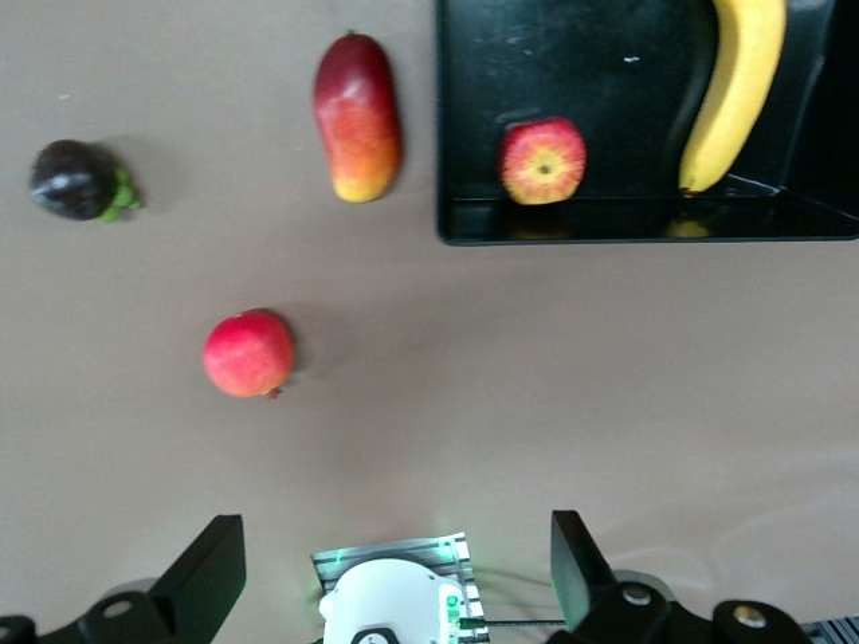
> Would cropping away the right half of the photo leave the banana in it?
No.
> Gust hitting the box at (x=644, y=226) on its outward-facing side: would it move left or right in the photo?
Left.
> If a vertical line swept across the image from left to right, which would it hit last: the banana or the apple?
The banana.
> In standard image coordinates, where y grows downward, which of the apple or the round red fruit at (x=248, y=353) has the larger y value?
The round red fruit.
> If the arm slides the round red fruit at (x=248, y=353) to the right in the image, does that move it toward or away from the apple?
Toward.
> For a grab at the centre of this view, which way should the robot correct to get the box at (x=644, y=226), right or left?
Right.
